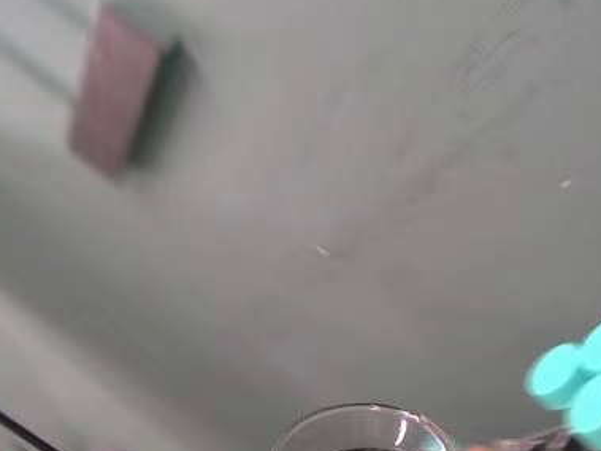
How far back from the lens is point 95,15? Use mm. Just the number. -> 786
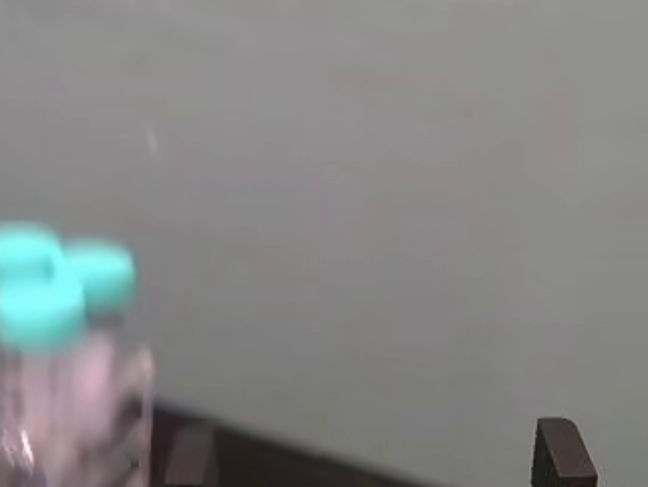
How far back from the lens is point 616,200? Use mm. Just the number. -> 632
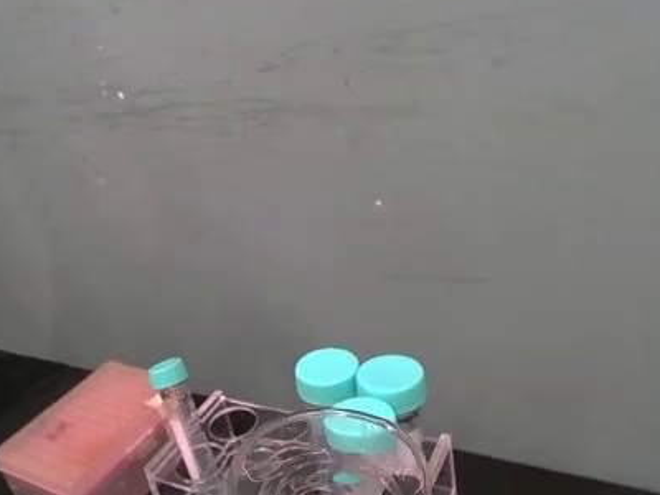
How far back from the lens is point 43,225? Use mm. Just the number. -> 987
